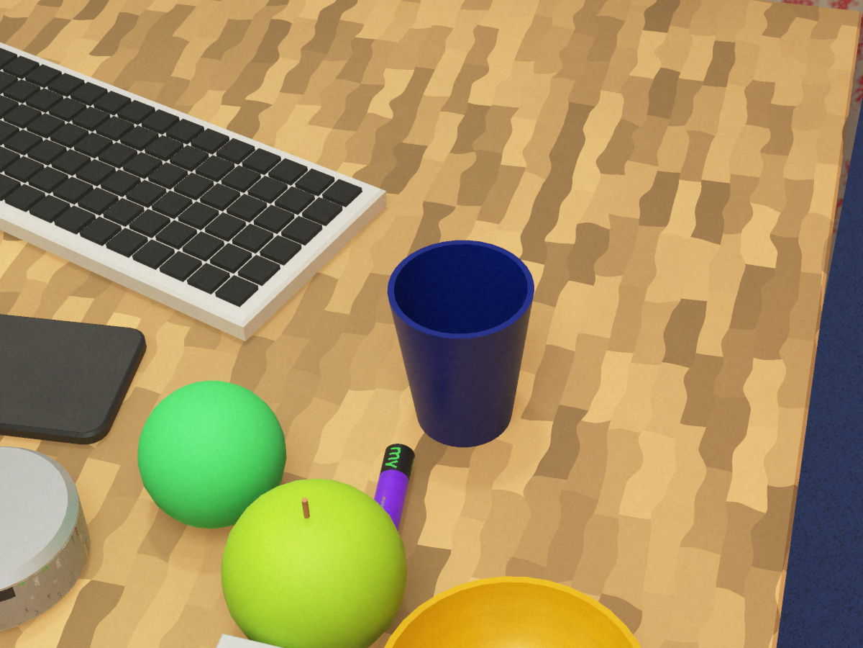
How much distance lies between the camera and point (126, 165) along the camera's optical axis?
2.910 ft

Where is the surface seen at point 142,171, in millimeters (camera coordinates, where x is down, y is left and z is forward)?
(-87, 165, 882)

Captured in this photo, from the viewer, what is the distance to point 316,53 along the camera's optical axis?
99.4cm

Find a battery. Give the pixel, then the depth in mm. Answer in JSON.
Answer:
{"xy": [395, 480], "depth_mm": 710}

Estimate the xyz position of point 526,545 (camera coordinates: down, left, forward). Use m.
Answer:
(0.100, -0.043, 0.698)

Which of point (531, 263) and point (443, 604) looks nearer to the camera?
point (443, 604)

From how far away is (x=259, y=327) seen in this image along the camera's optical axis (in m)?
0.81

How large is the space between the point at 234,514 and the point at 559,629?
5.95 inches

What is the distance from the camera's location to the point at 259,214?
33.65 inches

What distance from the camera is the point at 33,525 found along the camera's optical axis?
671 mm

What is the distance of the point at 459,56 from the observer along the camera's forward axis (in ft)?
3.24

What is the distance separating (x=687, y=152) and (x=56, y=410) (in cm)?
39.2

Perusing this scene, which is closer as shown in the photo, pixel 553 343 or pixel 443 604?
pixel 443 604

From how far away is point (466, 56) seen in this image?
986 mm

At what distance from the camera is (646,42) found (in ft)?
3.25

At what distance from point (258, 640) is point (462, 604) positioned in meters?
0.09

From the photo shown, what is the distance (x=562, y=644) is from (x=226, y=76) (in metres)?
0.48

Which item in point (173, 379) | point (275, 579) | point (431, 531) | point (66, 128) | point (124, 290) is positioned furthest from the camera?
point (66, 128)
